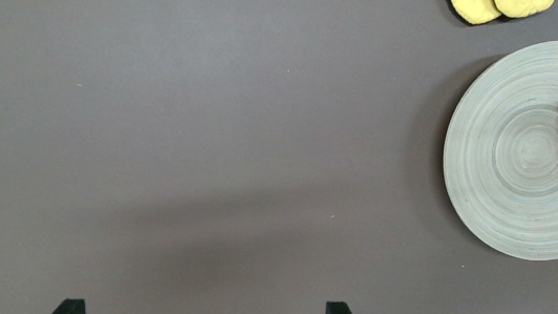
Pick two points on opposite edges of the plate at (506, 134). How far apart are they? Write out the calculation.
Actual size ≈ 26.6 cm
Opposite edges: (504, 57), (504, 252)
Size in the image = 252 - 57 = 195 px
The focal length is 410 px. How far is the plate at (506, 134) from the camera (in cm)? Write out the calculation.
Depth = focal length * actual size / size in the image = 410 * 26.6 / 195 = 55.9 cm
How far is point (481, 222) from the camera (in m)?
0.556
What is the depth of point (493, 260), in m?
0.592
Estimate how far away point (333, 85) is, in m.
0.551
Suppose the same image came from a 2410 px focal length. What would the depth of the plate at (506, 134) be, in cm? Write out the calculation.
Depth = focal length * actual size / size in the image = 2410 * 26.6 / 195 = 328.7 cm
